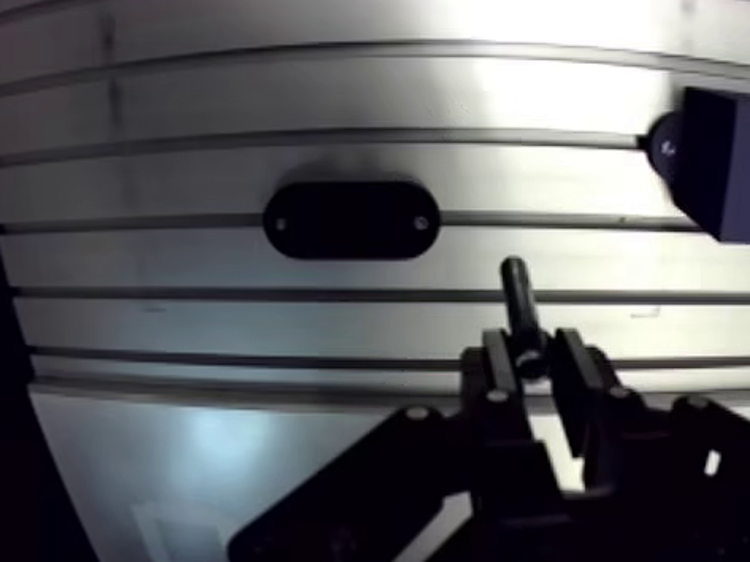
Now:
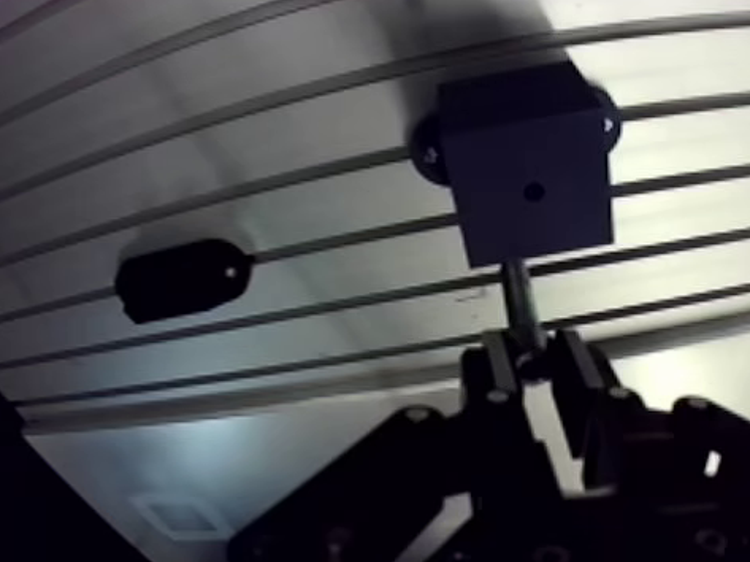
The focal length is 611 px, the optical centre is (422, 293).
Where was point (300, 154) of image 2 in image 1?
[543, 115]
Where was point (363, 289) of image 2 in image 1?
[546, 283]
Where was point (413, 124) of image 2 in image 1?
[657, 117]
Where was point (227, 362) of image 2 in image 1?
[351, 344]
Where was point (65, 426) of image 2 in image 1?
[93, 391]
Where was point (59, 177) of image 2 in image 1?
[252, 63]
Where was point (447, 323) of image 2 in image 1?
[611, 341]
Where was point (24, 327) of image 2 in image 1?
[101, 245]
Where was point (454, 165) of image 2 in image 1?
[738, 133]
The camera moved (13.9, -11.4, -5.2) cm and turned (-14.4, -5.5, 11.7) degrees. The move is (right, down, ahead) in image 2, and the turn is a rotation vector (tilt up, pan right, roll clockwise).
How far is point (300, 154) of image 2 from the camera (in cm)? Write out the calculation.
In image 1: (543, 115)
Lens distortion: too large to triangulate
Depth ≈ 34.0 cm
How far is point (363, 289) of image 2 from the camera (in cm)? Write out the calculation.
In image 1: (546, 283)
Lens distortion: small
Without the rotation = (546, 283) rotated by (14.4, 5.5, -11.7) degrees = (594, 91)
Disparity in x = 594 − 363 = 231 px
Pixels from centre = 594 − 422 = 172 px
Depth = (focal length × move right − pixels from centre × move ahead) ÷ disparity = (611 × 13.9 − 172 × (-5.2)) ÷ 231 = (8492.9 − (-894.4)) ÷ 231 = 9387.3 ÷ 231 = 40.6 cm
